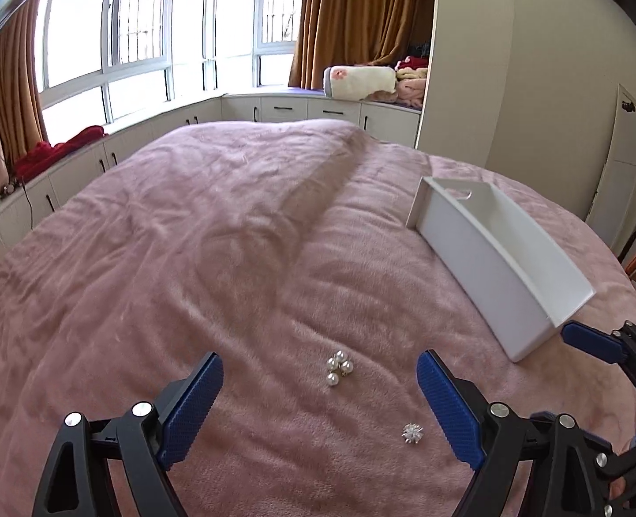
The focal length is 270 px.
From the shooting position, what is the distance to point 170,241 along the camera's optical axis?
0.371m

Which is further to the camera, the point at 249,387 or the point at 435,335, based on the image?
the point at 435,335

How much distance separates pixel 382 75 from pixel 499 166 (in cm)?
85.9

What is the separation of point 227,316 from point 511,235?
47.3cm

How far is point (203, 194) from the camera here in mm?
506

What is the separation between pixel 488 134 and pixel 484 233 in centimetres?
118.1

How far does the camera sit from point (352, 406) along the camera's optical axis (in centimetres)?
21.6

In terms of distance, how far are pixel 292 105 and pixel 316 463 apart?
191.7 cm

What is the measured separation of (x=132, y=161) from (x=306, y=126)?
58.8 cm

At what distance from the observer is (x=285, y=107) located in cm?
166.3

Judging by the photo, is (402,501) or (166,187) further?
(166,187)

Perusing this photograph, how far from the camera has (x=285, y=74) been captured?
204.3 centimetres

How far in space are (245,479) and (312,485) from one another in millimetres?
54

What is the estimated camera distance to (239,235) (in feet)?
1.123

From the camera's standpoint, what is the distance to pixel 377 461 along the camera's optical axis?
0.181 m

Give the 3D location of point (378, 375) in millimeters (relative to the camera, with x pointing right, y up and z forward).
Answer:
(59, -113, 241)

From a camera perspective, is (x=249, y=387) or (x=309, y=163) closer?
(x=249, y=387)

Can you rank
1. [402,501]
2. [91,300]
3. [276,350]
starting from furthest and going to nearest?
[91,300] → [276,350] → [402,501]

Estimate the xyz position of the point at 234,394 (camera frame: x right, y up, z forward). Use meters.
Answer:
(-0.075, -0.119, 0.210)

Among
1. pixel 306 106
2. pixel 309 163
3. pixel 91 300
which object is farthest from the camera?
pixel 306 106

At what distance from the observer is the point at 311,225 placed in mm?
407

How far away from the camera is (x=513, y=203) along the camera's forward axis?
0.386 meters

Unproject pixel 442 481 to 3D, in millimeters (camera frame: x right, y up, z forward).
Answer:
(116, -200, 165)
